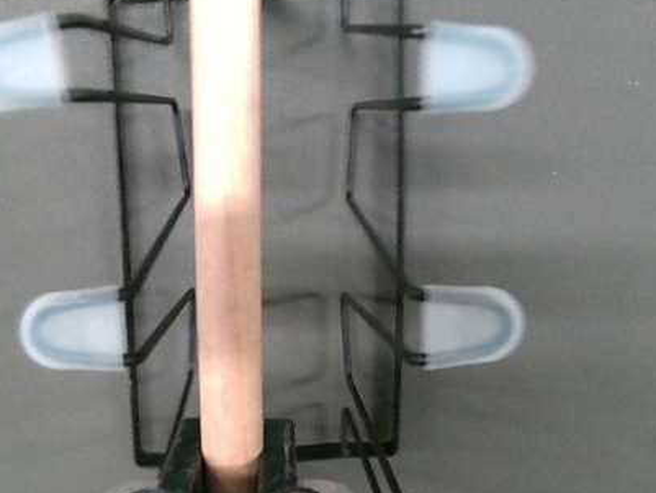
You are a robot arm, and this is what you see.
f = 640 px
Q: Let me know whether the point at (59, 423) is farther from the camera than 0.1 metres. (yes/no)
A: yes
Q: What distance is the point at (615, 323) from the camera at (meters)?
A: 0.321
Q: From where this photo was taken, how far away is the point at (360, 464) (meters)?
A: 0.323
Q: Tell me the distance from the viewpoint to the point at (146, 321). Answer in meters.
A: 0.304
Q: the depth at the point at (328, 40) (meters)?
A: 0.289
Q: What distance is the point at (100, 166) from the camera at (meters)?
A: 0.290
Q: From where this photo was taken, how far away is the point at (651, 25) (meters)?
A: 0.299
